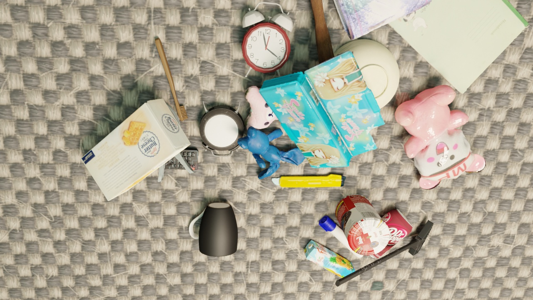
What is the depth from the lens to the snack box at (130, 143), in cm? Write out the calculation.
Opposite edges: (89, 173), (182, 130)
True size across the view ~ 19.9 cm
Size in the image = sqrt((182 - 89)**2 + (173 - 130)**2) = 102 px
Focal length ~ 380 px
Depth = focal length * true size / size in the image = 380 * 19.9 / 102 = 74.1 cm
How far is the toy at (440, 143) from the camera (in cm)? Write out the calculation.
Opposite edges: (421, 91), (455, 178)
True size across the view ~ 19.3 cm
Size in the image = sqrt((455 - 421)**2 + (178 - 91)**2) = 93 px
Depth = focal length * true size / size in the image = 380 * 19.3 / 93 = 78.9 cm
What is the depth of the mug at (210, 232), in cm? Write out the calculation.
Opposite edges: (214, 202), (214, 256)
True size across the view ~ 12.0 cm
Size in the image = 256 - 202 = 54 px
Depth = focal length * true size / size in the image = 380 * 12.0 / 54 = 84.4 cm
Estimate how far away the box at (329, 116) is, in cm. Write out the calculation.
Opposite edges: (298, 72), (345, 166)
True size across the view ~ 19.8 cm
Size in the image = sqrt((345 - 298)**2 + (166 - 72)**2) = 105 px
Depth = focal length * true size / size in the image = 380 * 19.8 / 105 = 71.7 cm
